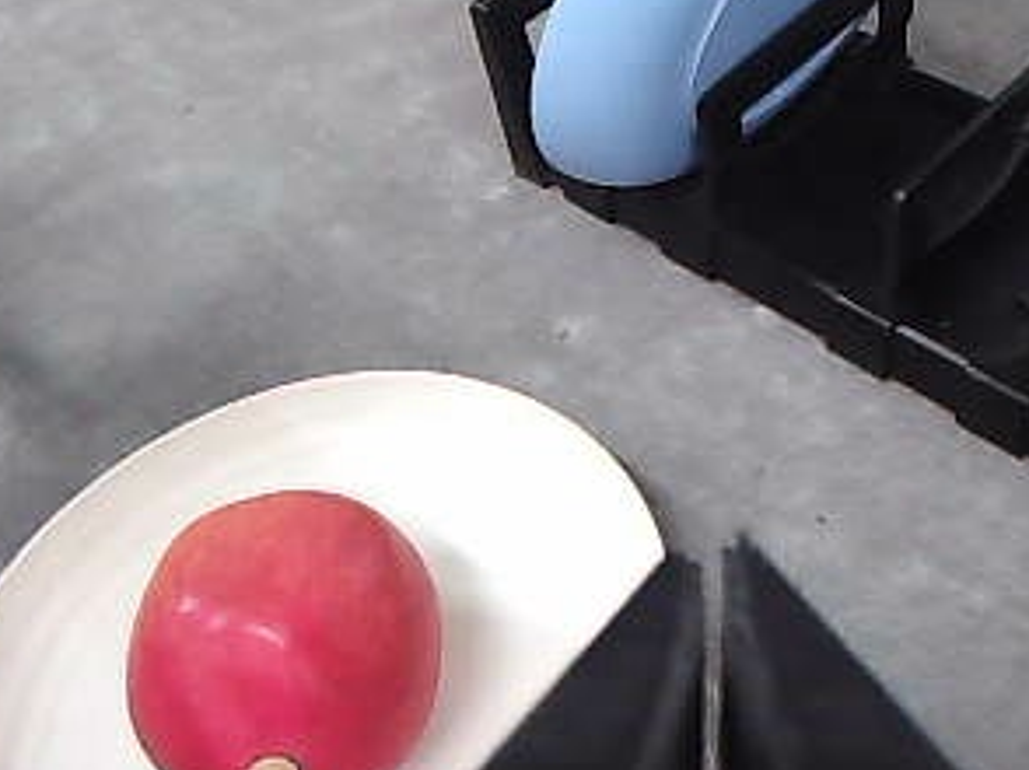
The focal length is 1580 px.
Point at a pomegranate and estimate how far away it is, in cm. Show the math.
Location: (281, 670)
Edge pixels: (131, 651), (439, 651)
Span in pixels = 439 - 131 = 308 px
Actual span ≈ 7.4 cm
Depth = focal length · actual span / span in pixels = 1580 · 7.4 / 308 = 38.0 cm
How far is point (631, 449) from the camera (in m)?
0.497
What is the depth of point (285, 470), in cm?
49.2
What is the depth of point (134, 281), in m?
0.580
